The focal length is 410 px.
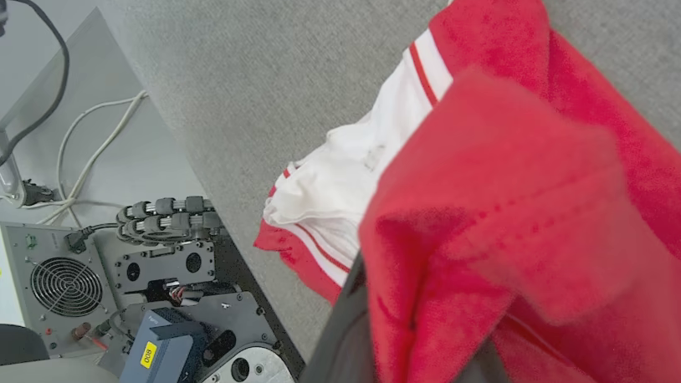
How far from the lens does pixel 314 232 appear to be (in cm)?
21.9

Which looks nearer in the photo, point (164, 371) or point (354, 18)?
point (354, 18)

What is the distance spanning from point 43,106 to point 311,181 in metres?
0.923

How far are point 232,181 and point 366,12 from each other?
0.131m

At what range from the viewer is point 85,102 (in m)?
0.899

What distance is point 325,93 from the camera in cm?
23.8

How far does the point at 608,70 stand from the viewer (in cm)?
16.3

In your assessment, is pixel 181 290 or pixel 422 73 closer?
pixel 422 73

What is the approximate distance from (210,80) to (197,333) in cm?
36.9

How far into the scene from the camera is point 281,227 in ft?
0.762

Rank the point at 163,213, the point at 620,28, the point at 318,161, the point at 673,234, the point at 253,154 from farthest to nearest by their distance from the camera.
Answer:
1. the point at 163,213
2. the point at 253,154
3. the point at 318,161
4. the point at 620,28
5. the point at 673,234

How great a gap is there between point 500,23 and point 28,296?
2.552 ft

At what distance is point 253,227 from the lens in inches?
10.12

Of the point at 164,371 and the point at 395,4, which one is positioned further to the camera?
the point at 164,371

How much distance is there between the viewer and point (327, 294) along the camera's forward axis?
221 mm

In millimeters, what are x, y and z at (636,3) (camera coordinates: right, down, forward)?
(128, -82, 162)

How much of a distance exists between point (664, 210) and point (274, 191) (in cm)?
18.8

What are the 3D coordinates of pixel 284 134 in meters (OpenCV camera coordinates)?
(-0.033, -0.034, 0.251)

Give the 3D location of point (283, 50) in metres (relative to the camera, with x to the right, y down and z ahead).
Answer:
(-0.034, -0.086, 0.258)

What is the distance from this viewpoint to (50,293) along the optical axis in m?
0.698

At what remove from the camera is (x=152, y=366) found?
20.95 inches

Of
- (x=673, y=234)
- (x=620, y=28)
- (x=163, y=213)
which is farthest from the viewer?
(x=163, y=213)

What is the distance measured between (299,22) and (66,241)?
0.704 metres
